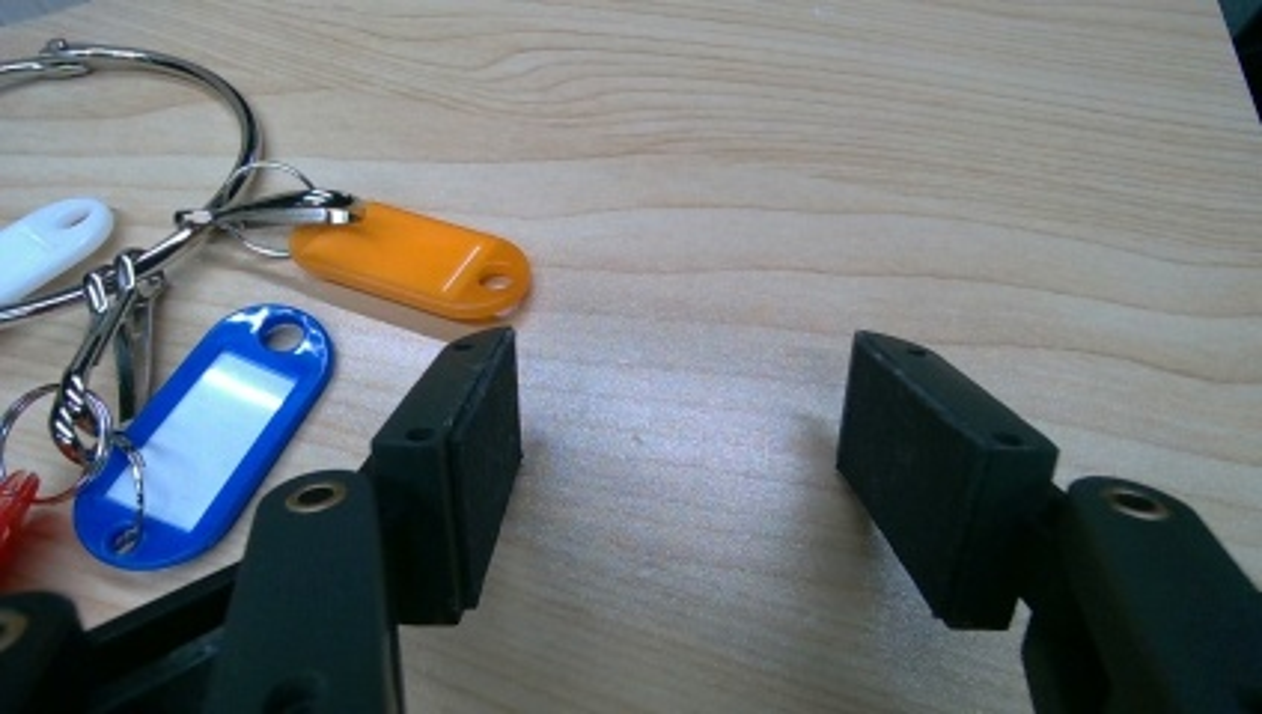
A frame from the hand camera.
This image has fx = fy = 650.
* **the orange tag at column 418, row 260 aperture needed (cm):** 1.8
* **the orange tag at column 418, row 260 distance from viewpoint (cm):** 12.1
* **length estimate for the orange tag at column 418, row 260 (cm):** 4.6
